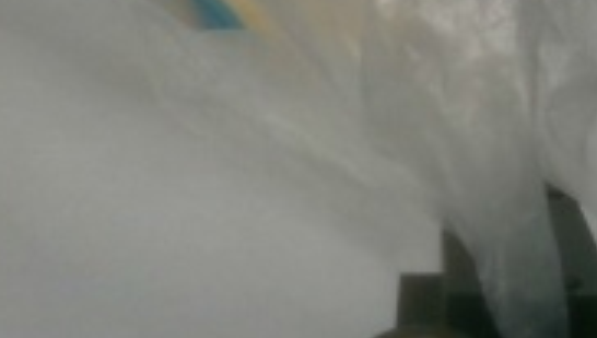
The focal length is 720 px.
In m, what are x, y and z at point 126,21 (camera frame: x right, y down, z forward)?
(-0.066, -0.058, 0.303)

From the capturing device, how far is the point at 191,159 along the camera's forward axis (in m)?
0.255

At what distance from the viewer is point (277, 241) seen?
0.232 meters

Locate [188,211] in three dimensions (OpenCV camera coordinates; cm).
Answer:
(-3.4, 1.4, 24.0)

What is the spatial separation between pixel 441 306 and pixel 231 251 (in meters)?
0.152

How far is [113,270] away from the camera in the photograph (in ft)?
0.741

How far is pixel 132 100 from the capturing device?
0.900 ft

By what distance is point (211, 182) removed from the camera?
24.9cm

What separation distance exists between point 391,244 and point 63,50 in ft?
0.489

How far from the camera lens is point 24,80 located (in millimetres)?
281

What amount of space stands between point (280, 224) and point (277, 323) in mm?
36

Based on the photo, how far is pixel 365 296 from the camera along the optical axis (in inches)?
8.56

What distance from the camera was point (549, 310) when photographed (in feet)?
0.249
